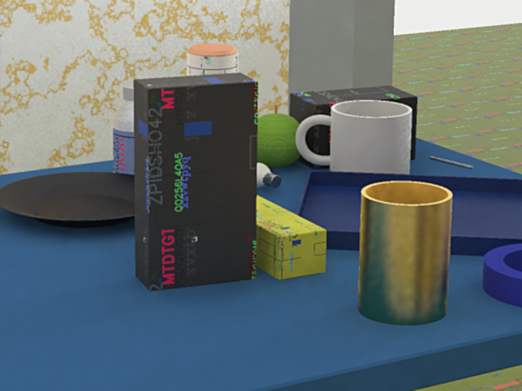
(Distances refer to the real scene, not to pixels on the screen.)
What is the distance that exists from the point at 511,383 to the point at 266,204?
189.3cm

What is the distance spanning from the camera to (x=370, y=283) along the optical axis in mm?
1247

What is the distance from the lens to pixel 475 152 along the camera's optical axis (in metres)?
5.060

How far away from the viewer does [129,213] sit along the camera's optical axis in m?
1.519

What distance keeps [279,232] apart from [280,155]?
343 millimetres

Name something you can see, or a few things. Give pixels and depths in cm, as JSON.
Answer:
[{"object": "mug", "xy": [404, 252], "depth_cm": 122.6}, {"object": "box", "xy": [195, 179], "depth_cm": 130.1}]

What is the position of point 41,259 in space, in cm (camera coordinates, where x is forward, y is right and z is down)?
(139.1, -19.3, 5.6)

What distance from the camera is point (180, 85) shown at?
1.280 meters

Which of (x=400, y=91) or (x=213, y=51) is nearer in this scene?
(x=213, y=51)

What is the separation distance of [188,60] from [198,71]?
0.018 m

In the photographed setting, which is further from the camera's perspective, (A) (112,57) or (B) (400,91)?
(A) (112,57)

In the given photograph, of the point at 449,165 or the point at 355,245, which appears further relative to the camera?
the point at 449,165

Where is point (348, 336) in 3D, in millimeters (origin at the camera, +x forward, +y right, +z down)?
(1219, 68, 108)

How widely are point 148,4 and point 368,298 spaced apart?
0.810m

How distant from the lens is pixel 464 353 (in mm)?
1209

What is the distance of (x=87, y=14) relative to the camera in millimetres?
1923

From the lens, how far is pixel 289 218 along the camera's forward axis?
54.53 inches

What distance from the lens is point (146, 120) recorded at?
50.28 inches
